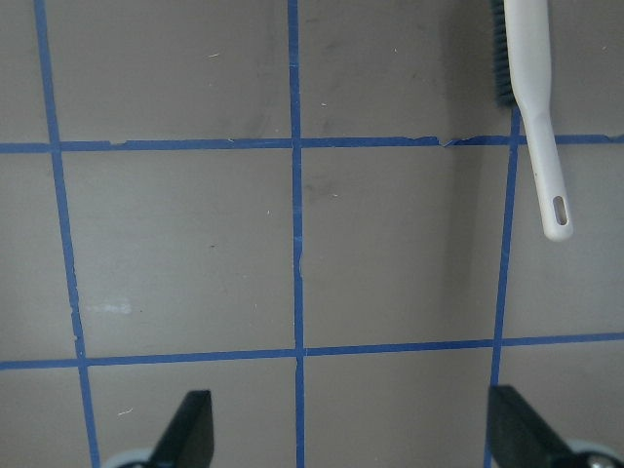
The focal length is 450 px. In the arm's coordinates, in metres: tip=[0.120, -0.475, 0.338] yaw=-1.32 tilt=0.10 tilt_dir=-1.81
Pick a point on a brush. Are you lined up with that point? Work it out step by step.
Brush: at (521, 19)
Where the gripper would land: (301, 242)
Error right in the picture ≈ 0.205 m
Error up in the picture ≈ 0.211 m
Picture right, in the arm's axes = (cos(yaw), sin(yaw)) = (cos(-1.32), sin(-1.32)) = (0.248, -0.969)
Picture up, in the arm's axes = (-sin(yaw), cos(yaw)) = (0.969, 0.248)
Move = error right · picture right + error up · picture up = 0.205 · (0.248, -0.969) + 0.211 · (0.969, 0.248) = (0.255, -0.146) m
New position = tip + move = (0.120, -0.475) + (0.255, -0.146) = (0.375, -0.621) m
Distance to move = √(0.255² + (-0.146)²) = 0.294 m
Lined up (within 0.02 m)? 0.294 ≥ 0.02, so no
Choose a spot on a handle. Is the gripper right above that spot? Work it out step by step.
Handle: at (540, 138)
Where the gripper would land: (301, 242)
Error right in the picture ≈ 0.227 m
Error up in the picture ≈ 0.103 m
Picture right, in the arm's axes = (cos(yaw), sin(yaw)) = (cos(-1.32), sin(-1.32)) = (0.248, -0.969)
Picture up, in the arm's axes = (-sin(yaw), cos(yaw)) = (0.969, 0.248)
Move = error right · picture right + error up · picture up = 0.227 · (0.248, -0.969) + 0.103 · (0.969, 0.248) = (0.156, -0.194) m
New position = tip + move = (0.120, -0.475) + (0.156, -0.194) = (0.276, -0.669) m
Distance to move = √(0.156² + (-0.194)²) = 0.249 m
Lined up (within 0.02 m)? 0.249 ≥ 0.02, so no
